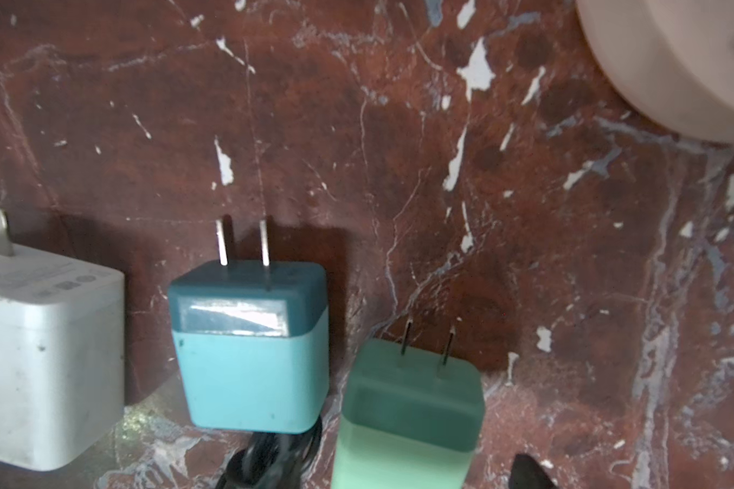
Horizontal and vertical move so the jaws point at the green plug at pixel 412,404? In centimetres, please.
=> 0.4 cm right; 0.7 cm up
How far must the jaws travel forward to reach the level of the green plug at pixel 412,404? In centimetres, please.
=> about 1.5 cm
